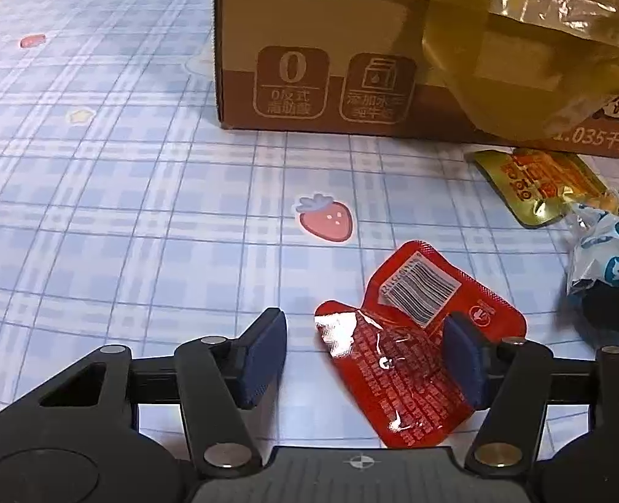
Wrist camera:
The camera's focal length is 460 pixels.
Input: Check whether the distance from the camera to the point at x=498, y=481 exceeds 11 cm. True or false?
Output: false
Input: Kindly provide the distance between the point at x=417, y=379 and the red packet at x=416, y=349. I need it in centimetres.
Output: 1.2 cm
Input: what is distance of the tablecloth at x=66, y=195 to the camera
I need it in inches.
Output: 8.2 in
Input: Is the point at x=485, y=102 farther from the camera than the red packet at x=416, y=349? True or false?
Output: true
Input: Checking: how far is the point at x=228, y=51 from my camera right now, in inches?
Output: 8.1 in
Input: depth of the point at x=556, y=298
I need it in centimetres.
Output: 19.1 cm
